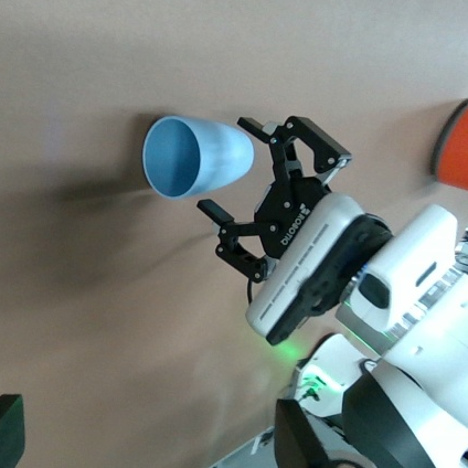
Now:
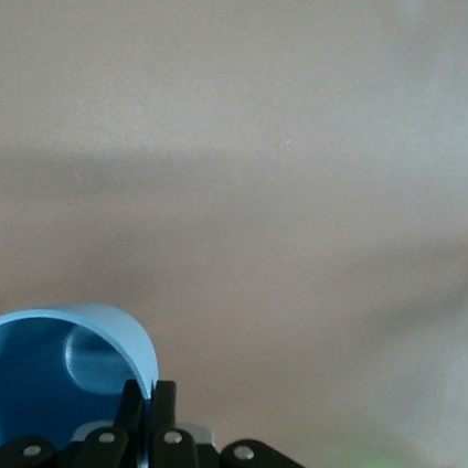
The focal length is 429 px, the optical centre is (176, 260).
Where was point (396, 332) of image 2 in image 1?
hidden
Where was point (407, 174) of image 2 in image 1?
[324, 13]
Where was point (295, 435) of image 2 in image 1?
[181, 282]
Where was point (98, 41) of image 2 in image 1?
out of view
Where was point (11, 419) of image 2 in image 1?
moved
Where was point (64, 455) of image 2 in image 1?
on the gripper
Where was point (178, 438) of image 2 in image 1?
on the gripper
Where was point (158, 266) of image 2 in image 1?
[14, 63]
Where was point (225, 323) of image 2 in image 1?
[103, 150]
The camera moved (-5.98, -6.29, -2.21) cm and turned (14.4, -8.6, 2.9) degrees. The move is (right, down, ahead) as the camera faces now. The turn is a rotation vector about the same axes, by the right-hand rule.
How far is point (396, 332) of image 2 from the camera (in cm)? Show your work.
Same point in image 1: hidden, so can't triangulate
Estimated depth ≈ 63.7 cm
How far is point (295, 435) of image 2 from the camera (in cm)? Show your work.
Same point in image 1: (181, 282)
Lens distortion: small
With the camera's turn undone = (181, 282) rotated by (-14.4, 8.6, -2.9) degrees = (252, 393)
Shift in x = 252 - 295 = -43 px
Pixels from centre = 252 - 176 = 76 px
Depth = (focal length * move right - pixels from centre * move ahead) / shift = (429 * (-5.98) - 76 * (-2.21)) / (-43) = (-2565.42 - (-167.96)) / (-43) = -2397.46 / (-43) = 55.8 cm
